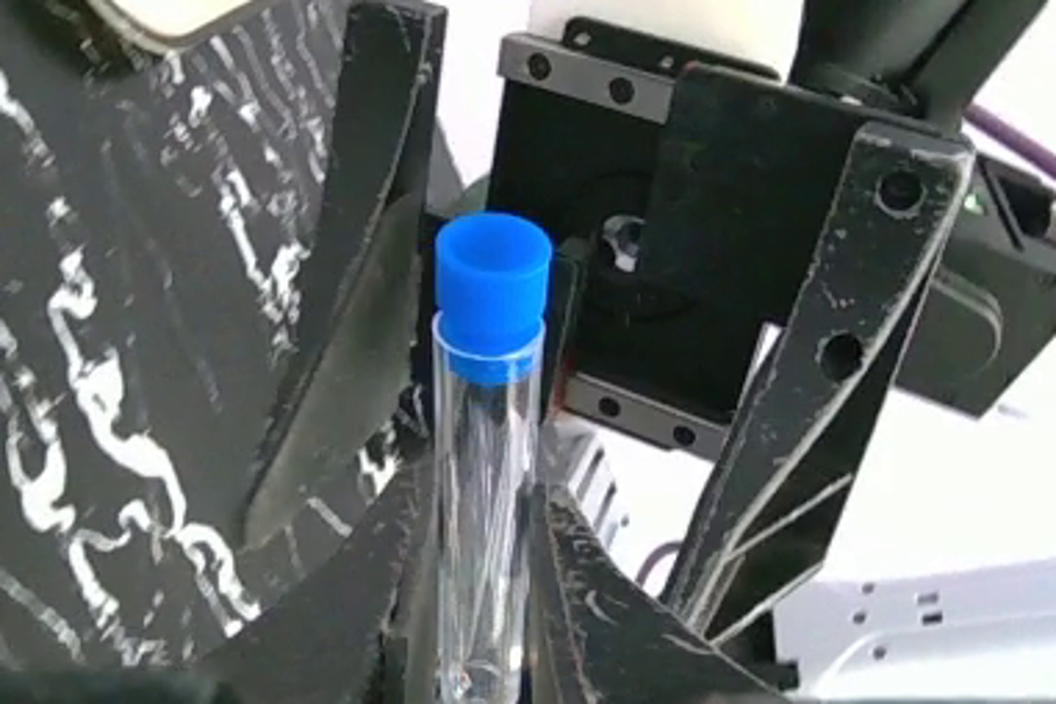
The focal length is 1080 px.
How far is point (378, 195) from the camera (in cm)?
23.0
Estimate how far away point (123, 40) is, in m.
0.413
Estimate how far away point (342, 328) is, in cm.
23.0
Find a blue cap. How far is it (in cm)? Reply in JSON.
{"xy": [494, 256], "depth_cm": 12.1}
